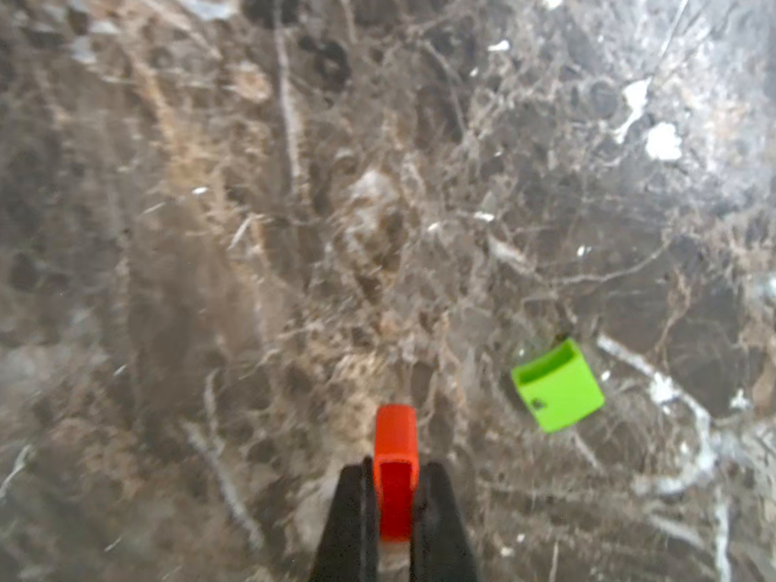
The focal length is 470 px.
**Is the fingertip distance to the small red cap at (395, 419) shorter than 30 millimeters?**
yes

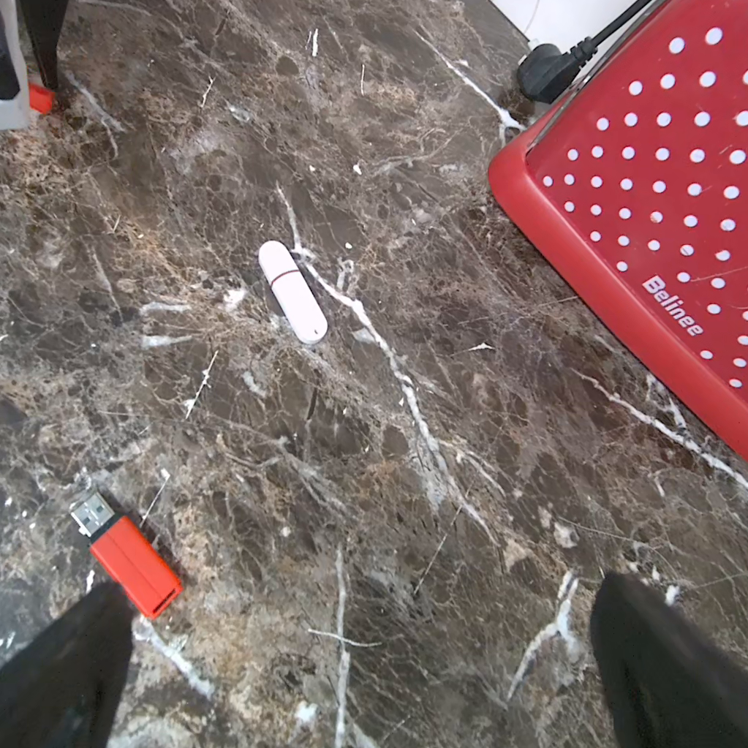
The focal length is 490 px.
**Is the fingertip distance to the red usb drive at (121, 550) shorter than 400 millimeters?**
yes

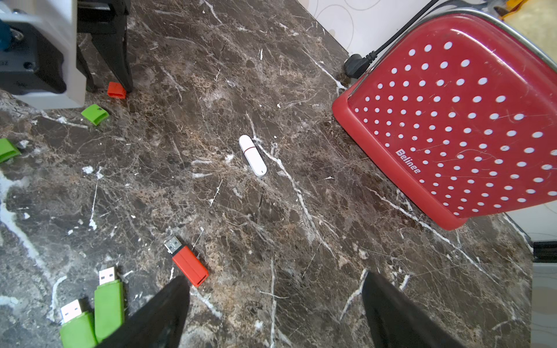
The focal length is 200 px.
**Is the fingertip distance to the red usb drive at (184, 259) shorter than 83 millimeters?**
no

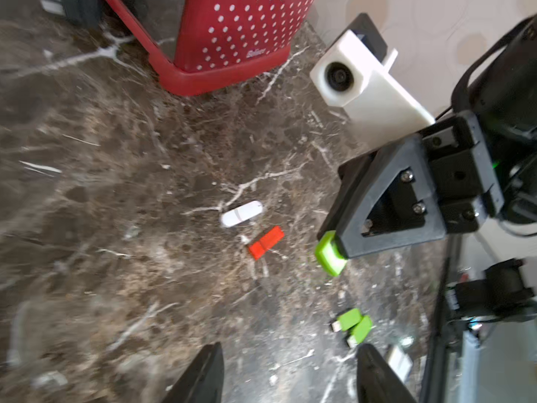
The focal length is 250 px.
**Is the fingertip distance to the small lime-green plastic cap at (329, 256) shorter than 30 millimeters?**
no

